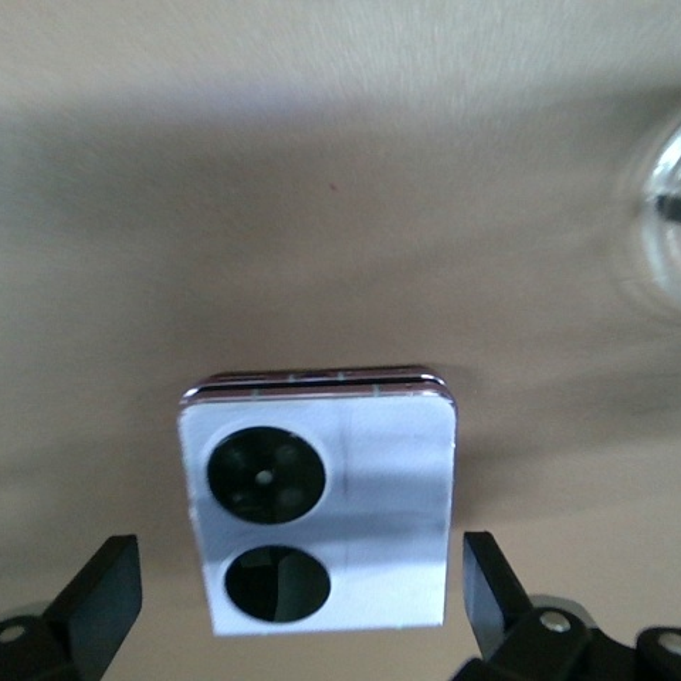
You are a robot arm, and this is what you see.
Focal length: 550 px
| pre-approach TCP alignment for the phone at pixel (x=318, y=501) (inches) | right: 0.2 / up: 0.7 |
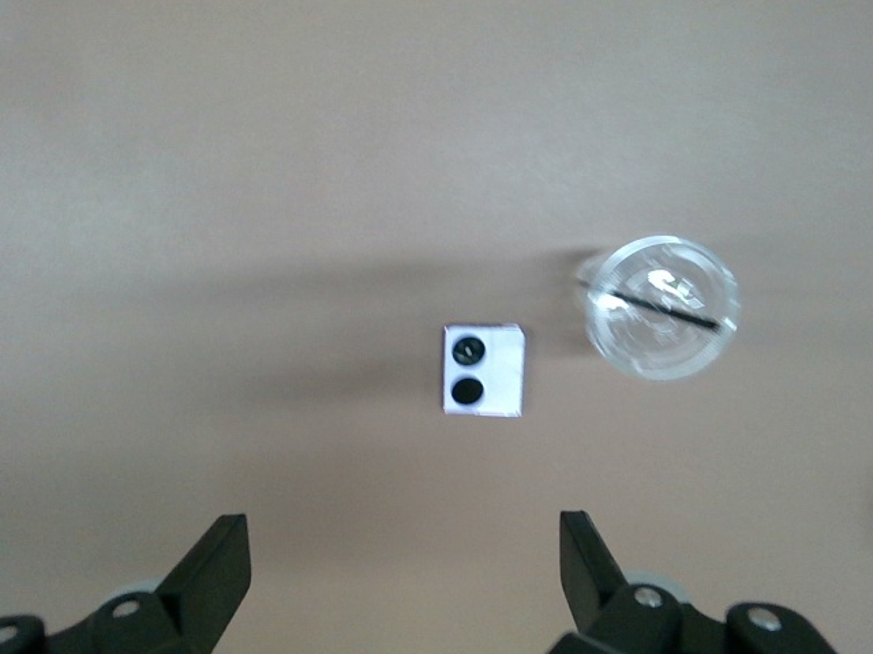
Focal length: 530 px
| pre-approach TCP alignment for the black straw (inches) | right: 6.3 / up: 2.1 |
